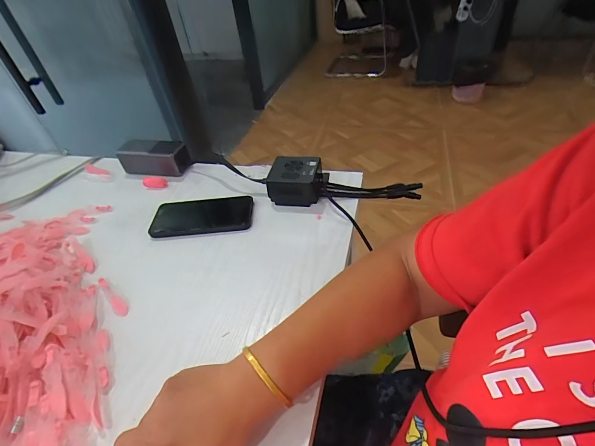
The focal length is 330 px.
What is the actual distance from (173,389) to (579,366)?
11.00 inches

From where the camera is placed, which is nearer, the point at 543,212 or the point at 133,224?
the point at 543,212

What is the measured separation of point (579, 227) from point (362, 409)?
1.150ft

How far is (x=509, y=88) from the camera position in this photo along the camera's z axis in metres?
2.156

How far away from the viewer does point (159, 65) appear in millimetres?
1510

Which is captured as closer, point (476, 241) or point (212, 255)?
point (476, 241)

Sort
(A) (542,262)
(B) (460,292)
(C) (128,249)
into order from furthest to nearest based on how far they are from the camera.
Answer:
(C) (128,249)
(B) (460,292)
(A) (542,262)

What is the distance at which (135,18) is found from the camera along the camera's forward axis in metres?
1.344

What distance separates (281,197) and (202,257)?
0.500ft

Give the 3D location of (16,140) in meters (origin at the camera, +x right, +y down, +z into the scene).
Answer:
(-1.868, -0.546, 2.170)

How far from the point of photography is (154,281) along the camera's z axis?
1.460 feet

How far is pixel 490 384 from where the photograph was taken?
22.3cm

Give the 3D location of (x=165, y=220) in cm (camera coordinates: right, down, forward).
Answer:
(-21.1, -0.4, 52.1)

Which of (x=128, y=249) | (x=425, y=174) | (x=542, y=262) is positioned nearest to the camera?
(x=542, y=262)

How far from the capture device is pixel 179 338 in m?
0.376

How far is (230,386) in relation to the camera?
26.8cm

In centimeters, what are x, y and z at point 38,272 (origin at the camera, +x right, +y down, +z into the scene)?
(-34.6, 6.6, 43.6)

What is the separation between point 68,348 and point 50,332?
32mm

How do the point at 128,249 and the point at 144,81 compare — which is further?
the point at 144,81

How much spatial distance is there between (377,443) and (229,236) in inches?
12.88

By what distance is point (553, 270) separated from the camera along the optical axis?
205 millimetres

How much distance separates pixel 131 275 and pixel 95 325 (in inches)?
3.07

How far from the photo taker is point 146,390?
1.100 ft
